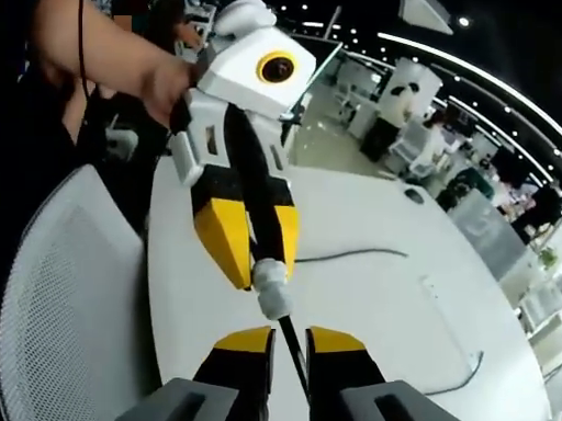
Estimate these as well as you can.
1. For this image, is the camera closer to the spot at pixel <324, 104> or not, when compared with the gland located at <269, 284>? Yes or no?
No.
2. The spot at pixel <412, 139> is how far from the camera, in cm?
257.3 cm.
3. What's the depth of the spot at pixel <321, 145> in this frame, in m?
3.145 m.
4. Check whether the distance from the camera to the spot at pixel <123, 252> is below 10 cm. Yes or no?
No.
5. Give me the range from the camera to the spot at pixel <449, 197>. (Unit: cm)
214.3 cm.
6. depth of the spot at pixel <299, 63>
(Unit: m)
0.134 m.
